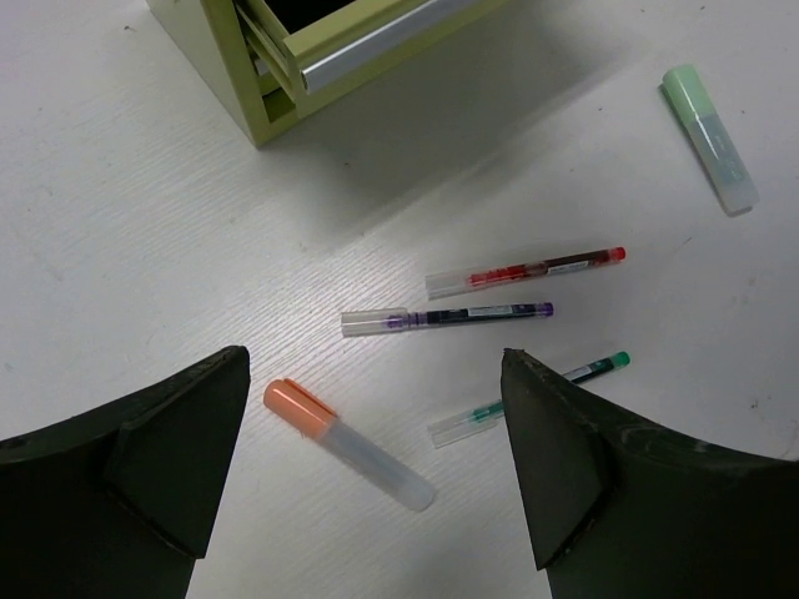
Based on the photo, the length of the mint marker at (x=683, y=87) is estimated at 4.7 inches.
